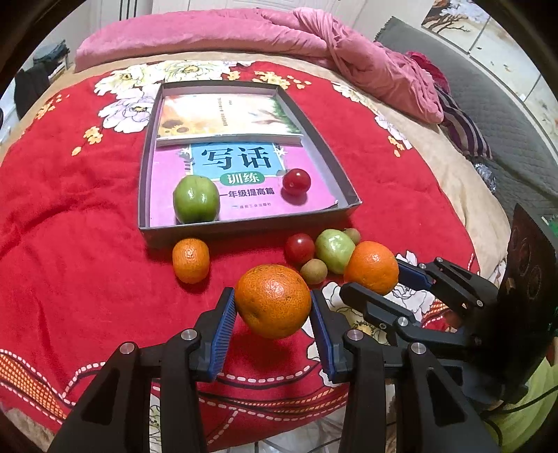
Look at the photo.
How far does the red cherry tomato at <297, 181> sit from the orange at <272, 296>?
Approx. 6 inches.
Would the red cherry tomato at <297, 181> make it through a 0.5 inches-wide passage? Answer yes or no.
No.
The green apple at <334, 246> is how far from the camera?
Approx. 8 inches.
